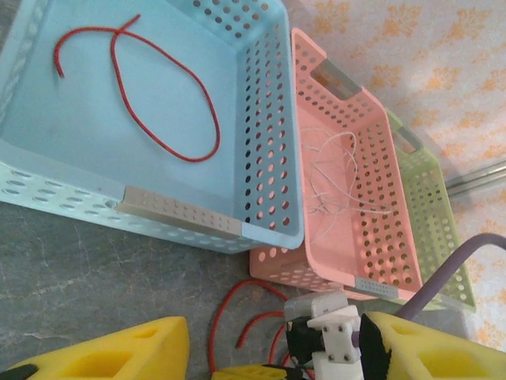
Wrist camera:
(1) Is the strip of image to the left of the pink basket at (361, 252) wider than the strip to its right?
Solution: Yes.
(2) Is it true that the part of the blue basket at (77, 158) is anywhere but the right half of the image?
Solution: Yes.
